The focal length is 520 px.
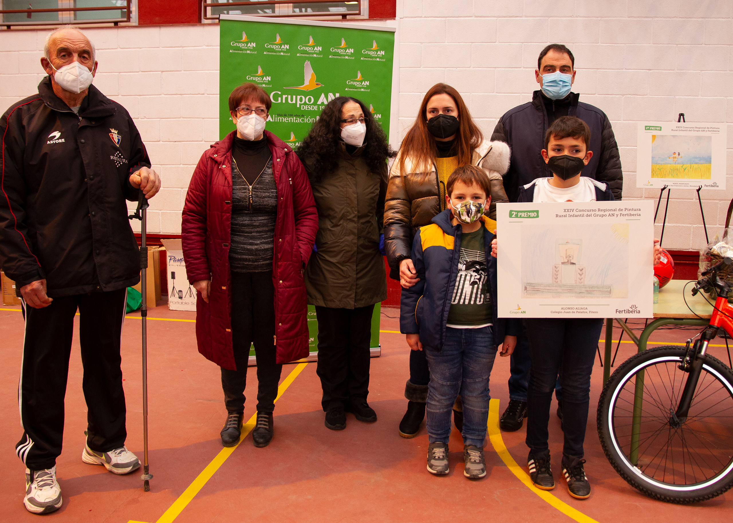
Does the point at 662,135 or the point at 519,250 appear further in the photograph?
the point at 662,135

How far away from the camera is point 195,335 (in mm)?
4961

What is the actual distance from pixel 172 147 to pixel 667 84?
5670 millimetres

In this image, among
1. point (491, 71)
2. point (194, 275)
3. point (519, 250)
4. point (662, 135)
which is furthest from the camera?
point (491, 71)

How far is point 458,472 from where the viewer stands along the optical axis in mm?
2627

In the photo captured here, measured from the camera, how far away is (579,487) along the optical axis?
2.39 metres

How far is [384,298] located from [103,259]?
5.19ft

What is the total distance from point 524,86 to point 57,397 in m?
5.22

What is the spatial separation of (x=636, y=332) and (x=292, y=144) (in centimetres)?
393

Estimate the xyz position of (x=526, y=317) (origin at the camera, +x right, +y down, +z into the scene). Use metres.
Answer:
(0.71, 0.25, 2.30)

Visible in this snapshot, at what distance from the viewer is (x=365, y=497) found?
7.93ft

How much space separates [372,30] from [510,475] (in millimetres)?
3231

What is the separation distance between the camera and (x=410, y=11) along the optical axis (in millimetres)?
5684

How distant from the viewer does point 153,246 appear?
6.37m

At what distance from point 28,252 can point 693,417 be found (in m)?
3.72

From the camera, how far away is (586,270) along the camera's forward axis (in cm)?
225

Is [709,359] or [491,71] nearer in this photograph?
[709,359]

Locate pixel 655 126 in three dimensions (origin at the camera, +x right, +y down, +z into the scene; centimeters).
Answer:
(249, -116, 445)

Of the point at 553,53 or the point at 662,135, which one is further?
the point at 662,135

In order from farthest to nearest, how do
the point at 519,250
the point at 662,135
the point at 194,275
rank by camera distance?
the point at 662,135, the point at 194,275, the point at 519,250

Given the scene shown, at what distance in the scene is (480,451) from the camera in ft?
8.56

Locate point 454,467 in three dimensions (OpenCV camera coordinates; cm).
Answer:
(46, 107, 267)

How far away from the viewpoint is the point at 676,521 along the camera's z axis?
7.32 ft
